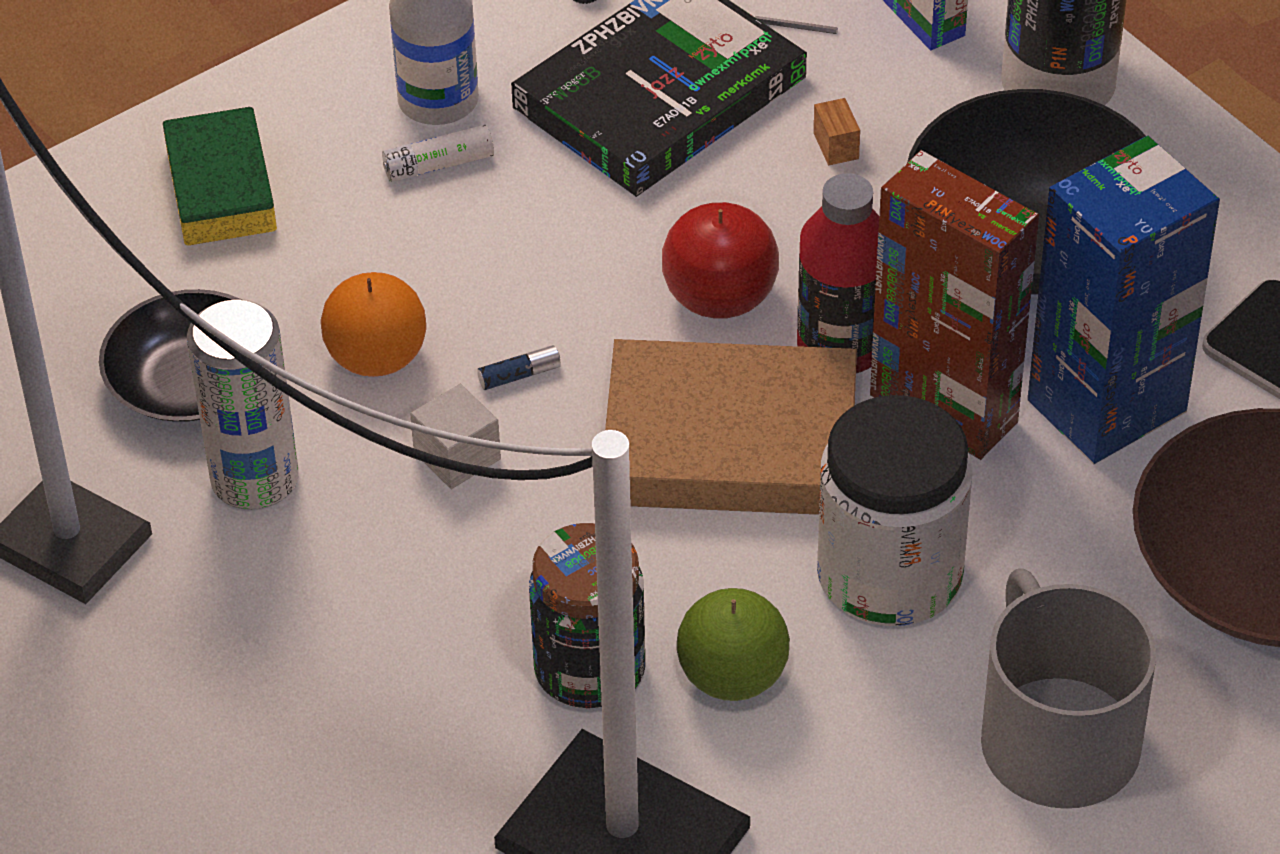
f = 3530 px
I'd like the distance from the camera to the surface at <1089, 228>. Roughly is fine. Tell me briefly. Answer: About 2.0 m from the camera.
The surface at <1111, 160> — depth? Roughly is fine. Tell me briefly. Answer: 2.0 m from the camera.
What distance is there between the battery located at <519, 367> and the box located at <1121, 297>? Roughly is fine. Tell me briefly. Answer: Around 0.4 m, point to point.
How far from the surface at <785, 469> is the surface at <654, 99>? Roughly is fine. Tell me briefly. Answer: Best guess: 0.3 m.
Tell me the distance between the camera and the box located at <1121, 297>. Roughly is fine. Tell me briefly. Answer: 2.0 m or so.
